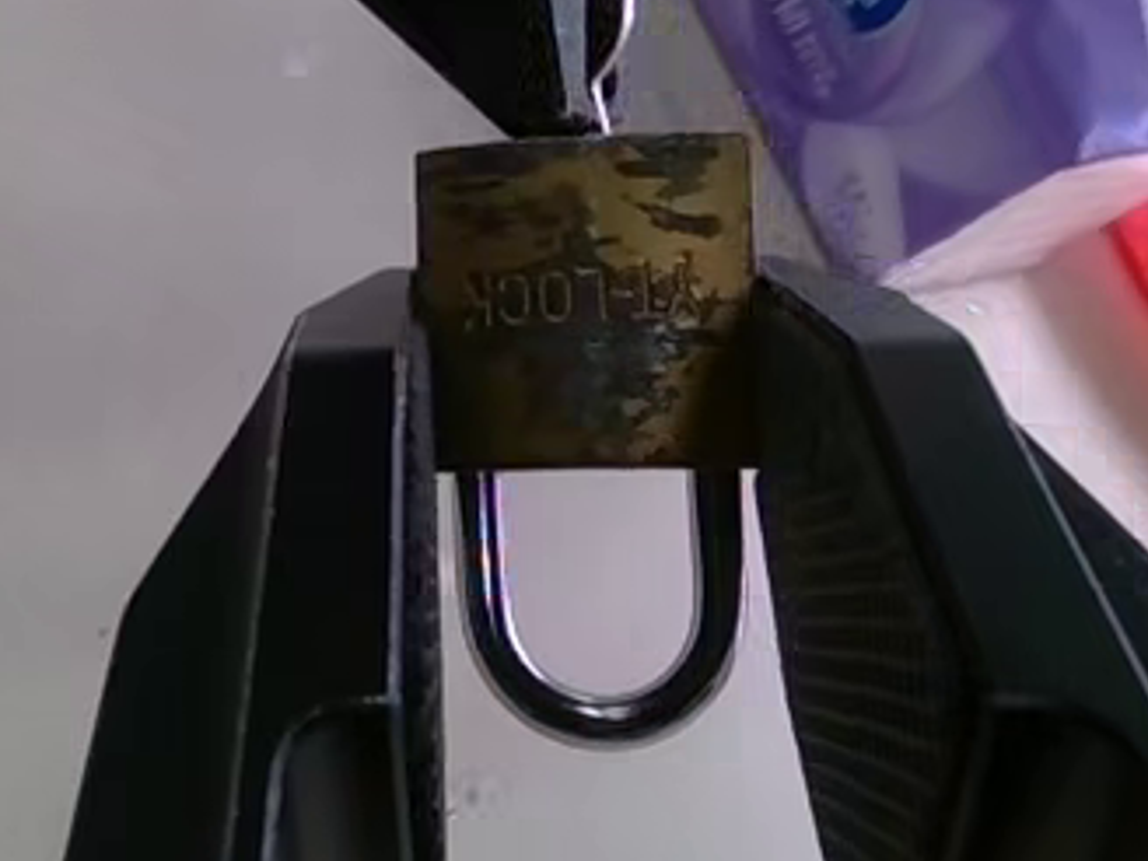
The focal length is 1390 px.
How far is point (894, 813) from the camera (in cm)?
6.8
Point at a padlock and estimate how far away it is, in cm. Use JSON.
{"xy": [589, 260], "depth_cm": 9.4}
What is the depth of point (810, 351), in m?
0.082
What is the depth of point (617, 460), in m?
0.093
